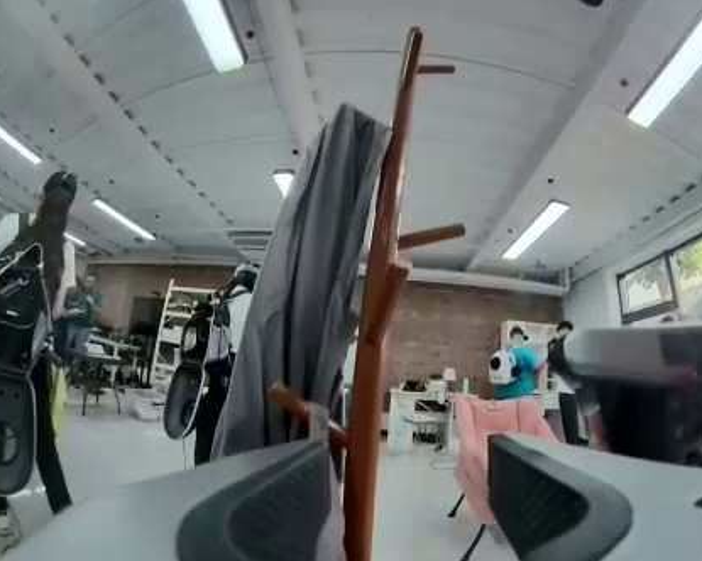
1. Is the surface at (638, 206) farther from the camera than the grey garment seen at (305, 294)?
yes
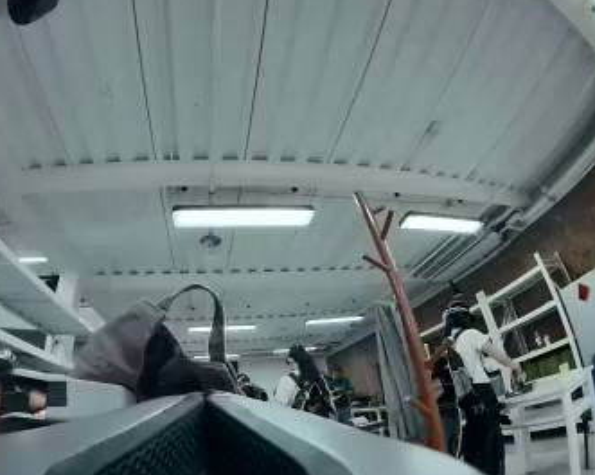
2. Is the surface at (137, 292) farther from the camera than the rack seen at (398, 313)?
yes
